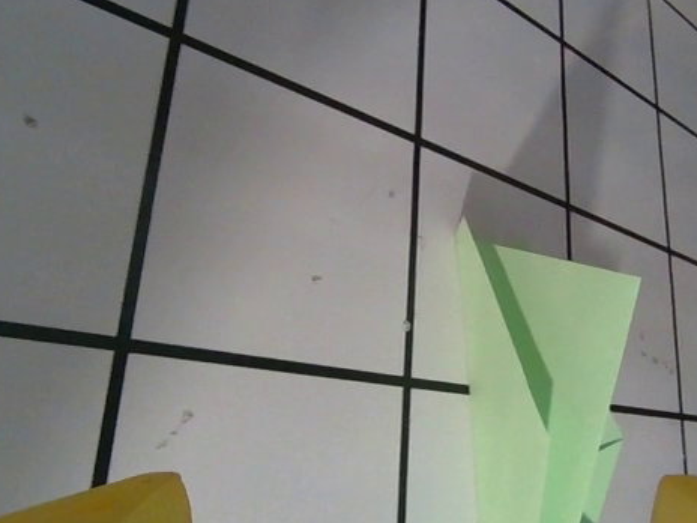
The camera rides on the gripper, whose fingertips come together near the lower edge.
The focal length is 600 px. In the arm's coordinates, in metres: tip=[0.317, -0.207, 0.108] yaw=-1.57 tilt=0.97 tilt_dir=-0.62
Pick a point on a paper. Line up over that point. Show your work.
Paper: pixel (549, 320)
Going straight down, the gripper lands at: (189, 479)
Gap right in the picture ≈ 0.112 m
Gap up in the picture ≈ 0.055 m
Picture right, in the arm's axes = (cos(yaw), sin(yaw)) = (cos(-1.57), sin(-1.57)) = (0.001, -1.000)
Picture up, in the arm's axes = (-sin(yaw), cos(yaw)) = (1.000, 0.001)
Move = gap right * picture right + gap up * picture up = 0.112 * (0.001, -1.000) + 0.055 * (1.000, 0.001) = (0.055, -0.112) m
Target = tip + move = (0.317, -0.207) + (0.055, -0.112) = (0.372, -0.319) m
Distance to move = sqrt(0.055^2 + (-0.112)^2) = 0.125 m
Lined up to begin with (within 0.02 m)? 0.125 >= 0.02, so no
